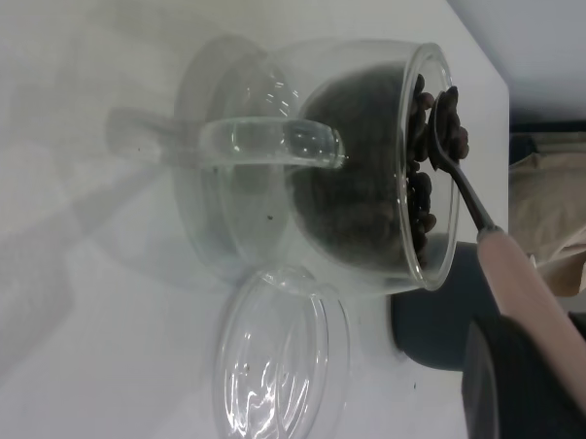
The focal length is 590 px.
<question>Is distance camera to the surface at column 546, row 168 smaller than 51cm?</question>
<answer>No</answer>
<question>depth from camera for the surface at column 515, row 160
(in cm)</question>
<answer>About 111.3cm.</answer>
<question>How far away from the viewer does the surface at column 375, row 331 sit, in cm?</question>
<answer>Depth: 38.9cm.</answer>
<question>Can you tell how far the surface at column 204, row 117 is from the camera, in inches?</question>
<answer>Its depth is about 9.0in.</answer>
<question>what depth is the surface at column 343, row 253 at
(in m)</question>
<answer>I'd say 0.210m.</answer>
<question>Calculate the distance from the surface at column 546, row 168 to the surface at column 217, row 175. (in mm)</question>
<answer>It's about 986mm.</answer>
